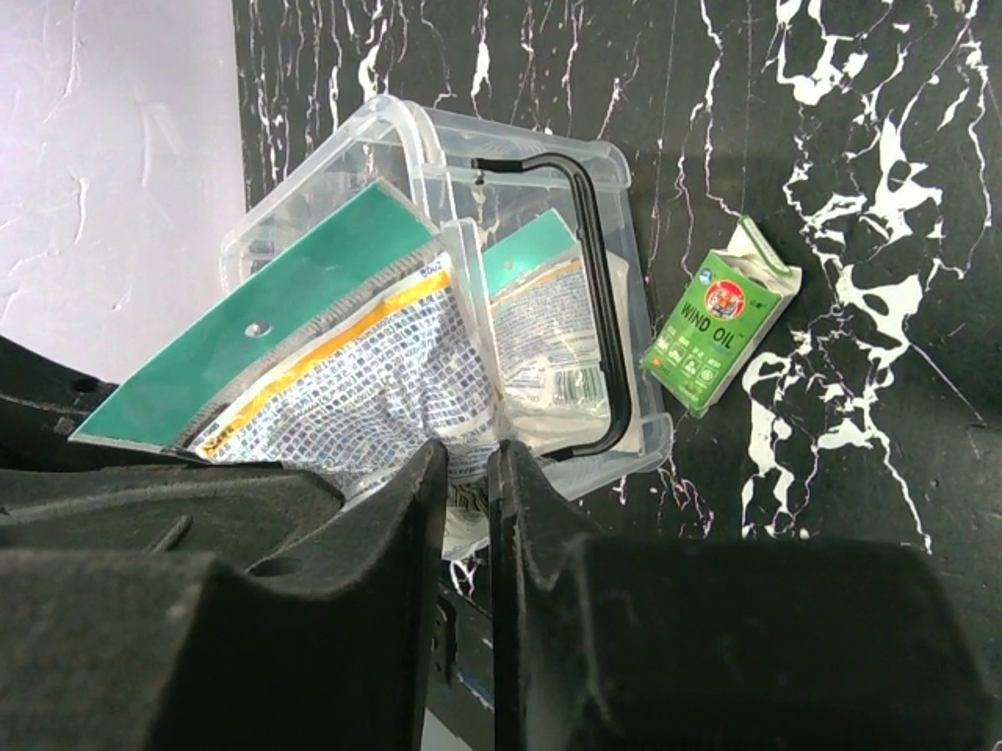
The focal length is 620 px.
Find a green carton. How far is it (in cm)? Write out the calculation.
Location: (742, 285)
Edges: (668, 389), (771, 247)
Size in pixels = sqrt((771 - 668)^2 + (389 - 247)^2) = 175 px
Actual size: about 6.8 cm
Distance from the camera = focal length * actual size / size in pixels = 620 * 6.8 / 175 = 24.1 cm
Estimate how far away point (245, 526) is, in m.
0.144
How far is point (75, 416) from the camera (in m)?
0.159
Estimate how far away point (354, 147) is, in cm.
23.5
